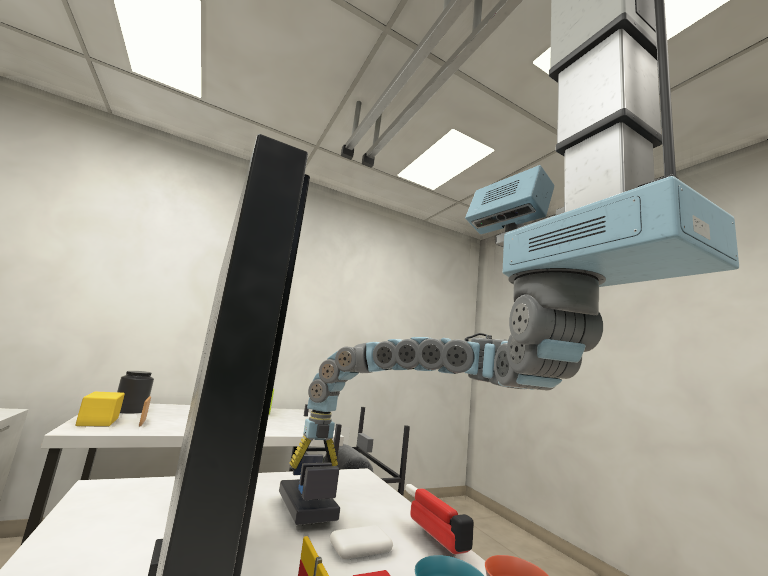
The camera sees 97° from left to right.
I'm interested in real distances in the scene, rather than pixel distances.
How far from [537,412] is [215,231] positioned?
9.891 ft

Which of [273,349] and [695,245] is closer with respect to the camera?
[273,349]

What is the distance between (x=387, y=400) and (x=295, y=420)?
3.642ft

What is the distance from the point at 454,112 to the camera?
2.032 metres

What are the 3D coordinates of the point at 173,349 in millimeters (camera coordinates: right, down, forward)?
(-1490, 435, 2416)

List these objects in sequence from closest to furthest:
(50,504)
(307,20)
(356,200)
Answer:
(307,20) < (50,504) < (356,200)

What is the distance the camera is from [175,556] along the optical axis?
193 millimetres

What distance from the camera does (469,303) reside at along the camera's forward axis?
3748mm

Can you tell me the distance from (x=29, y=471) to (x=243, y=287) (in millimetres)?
2878

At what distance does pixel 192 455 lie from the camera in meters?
0.203

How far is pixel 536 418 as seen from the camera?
2.893 metres

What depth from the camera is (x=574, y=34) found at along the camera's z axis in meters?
0.694

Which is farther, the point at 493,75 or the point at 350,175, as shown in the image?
the point at 350,175

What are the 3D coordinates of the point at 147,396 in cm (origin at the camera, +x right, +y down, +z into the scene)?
(-135.8, 62.3, 196.1)

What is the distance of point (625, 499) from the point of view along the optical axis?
221.9cm

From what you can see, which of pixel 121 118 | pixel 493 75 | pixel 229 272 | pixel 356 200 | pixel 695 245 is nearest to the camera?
pixel 229 272

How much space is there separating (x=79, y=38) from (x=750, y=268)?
152.24 inches

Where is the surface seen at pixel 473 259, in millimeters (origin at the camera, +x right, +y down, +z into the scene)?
(1012, -322, 3860)

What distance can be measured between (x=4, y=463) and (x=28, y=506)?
40.7 cm

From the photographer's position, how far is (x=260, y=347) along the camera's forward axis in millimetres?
228

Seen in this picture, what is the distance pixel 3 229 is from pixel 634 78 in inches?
123.77

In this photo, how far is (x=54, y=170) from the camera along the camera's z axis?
7.339 ft
